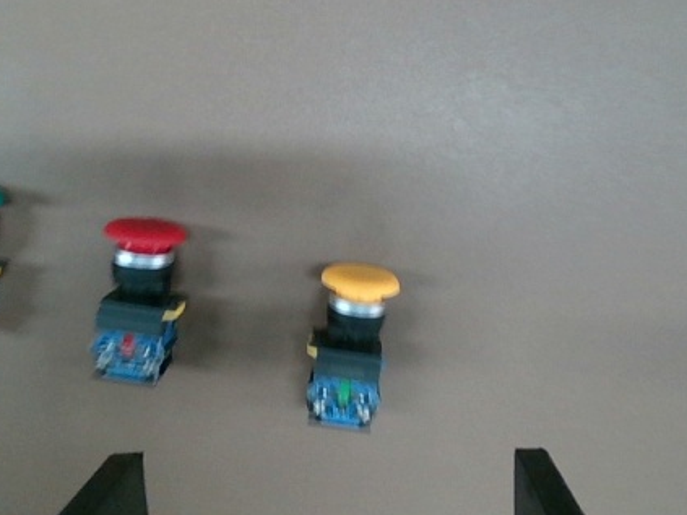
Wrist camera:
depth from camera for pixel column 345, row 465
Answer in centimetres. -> Roughly 36 cm from the viewpoint.
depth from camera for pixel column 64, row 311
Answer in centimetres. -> Roughly 34 cm from the viewpoint.
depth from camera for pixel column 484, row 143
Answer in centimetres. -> Roughly 32 cm from the viewpoint.
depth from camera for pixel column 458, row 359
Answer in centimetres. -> Roughly 34 cm from the viewpoint.
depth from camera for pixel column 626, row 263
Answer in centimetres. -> Roughly 33 cm from the viewpoint.
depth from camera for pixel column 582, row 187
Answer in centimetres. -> Roughly 32 cm from the viewpoint.
